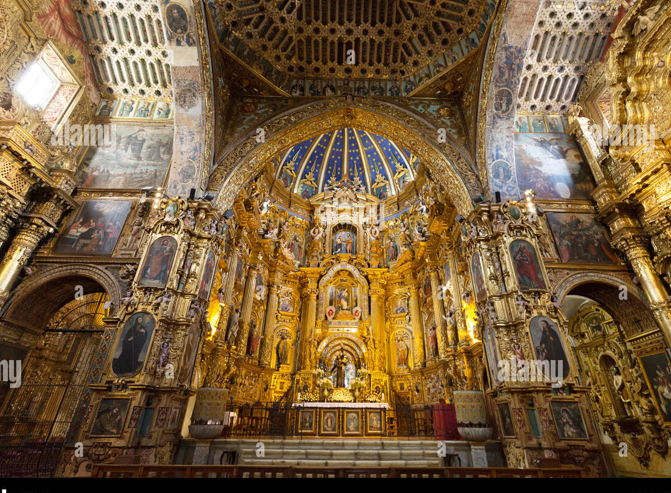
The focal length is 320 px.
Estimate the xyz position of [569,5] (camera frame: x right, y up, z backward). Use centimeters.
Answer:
(897, 922, -1167)

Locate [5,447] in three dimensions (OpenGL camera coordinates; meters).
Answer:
(-9.54, -5.83, -9.91)

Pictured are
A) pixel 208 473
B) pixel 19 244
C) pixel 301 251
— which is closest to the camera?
pixel 208 473

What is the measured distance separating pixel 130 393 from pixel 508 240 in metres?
12.3

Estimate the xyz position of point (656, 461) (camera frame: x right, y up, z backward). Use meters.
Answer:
(10.64, -7.11, -10.10)

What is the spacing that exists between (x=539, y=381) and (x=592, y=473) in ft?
7.64

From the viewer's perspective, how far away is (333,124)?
15.2 metres

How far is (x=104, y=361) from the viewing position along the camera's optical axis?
10476mm

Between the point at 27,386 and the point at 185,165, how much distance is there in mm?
9186

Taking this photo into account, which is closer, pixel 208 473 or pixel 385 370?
pixel 208 473

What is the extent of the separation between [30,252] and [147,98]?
26.6 feet

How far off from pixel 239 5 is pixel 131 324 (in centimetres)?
1266

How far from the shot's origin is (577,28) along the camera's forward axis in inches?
485

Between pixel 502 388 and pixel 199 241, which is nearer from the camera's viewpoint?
pixel 502 388

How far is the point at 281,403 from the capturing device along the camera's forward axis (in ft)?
51.3

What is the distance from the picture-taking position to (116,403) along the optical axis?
29.9 ft

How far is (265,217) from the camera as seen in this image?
1993 centimetres

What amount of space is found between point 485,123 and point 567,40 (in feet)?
15.9

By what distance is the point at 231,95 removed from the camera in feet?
48.8

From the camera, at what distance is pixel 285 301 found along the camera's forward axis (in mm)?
20160

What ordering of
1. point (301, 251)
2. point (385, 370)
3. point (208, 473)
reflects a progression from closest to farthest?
1. point (208, 473)
2. point (385, 370)
3. point (301, 251)

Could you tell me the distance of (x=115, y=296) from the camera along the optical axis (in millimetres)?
11230

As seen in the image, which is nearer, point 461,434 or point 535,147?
point 461,434
